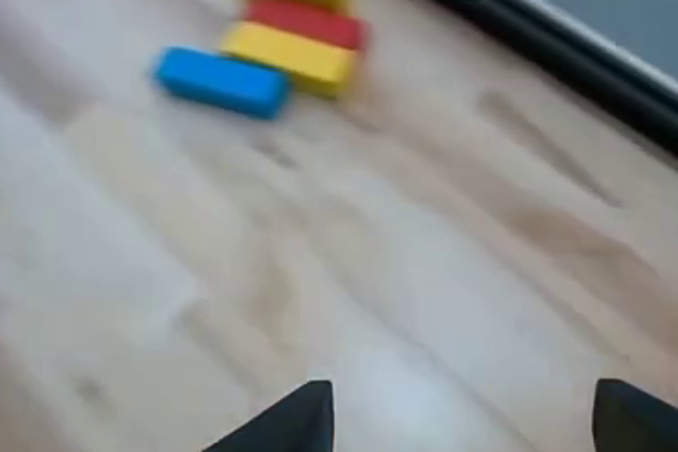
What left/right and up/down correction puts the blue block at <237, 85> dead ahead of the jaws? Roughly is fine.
Translate 11cm to the left and 5cm up.
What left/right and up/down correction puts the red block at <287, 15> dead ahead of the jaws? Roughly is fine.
Translate 8cm to the left and 9cm up.
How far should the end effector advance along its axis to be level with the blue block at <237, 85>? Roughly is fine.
About 27cm along the axis.
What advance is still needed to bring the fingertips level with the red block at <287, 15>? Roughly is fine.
Around 30cm to go.
